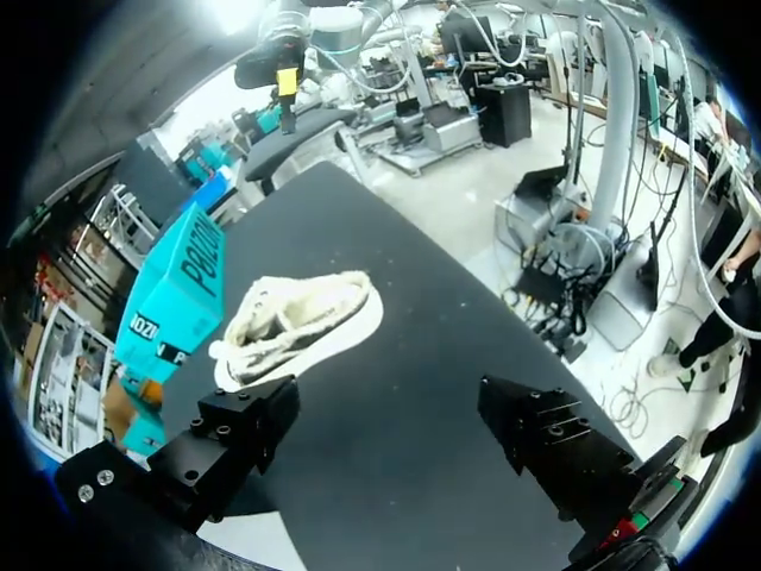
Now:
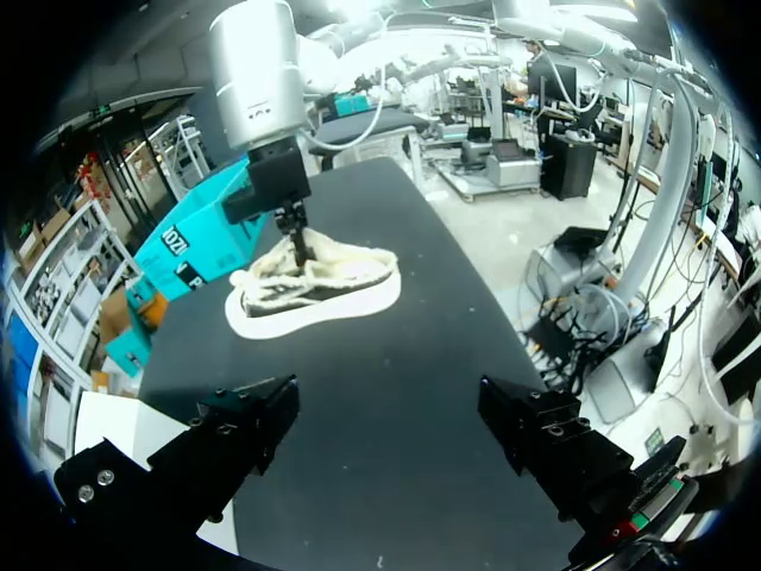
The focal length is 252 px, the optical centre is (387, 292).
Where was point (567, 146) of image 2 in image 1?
[499, 94]
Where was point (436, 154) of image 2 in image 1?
[371, 139]
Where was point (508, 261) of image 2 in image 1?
[474, 223]
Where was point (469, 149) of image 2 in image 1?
[402, 124]
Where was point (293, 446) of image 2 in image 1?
[336, 498]
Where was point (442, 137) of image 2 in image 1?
[372, 121]
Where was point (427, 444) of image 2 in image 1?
[463, 457]
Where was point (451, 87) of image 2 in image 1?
[366, 70]
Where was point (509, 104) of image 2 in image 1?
[429, 69]
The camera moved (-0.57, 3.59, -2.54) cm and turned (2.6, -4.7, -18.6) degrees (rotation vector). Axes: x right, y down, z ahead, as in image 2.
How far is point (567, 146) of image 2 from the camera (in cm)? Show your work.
Match in image 1: (499, 94)
Lens distortion: too large to triangulate
Depth ≈ 131.8 cm
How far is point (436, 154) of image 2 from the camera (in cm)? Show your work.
Match in image 1: (371, 139)
Lens distortion: too large to triangulate
Depth ≈ 267.3 cm
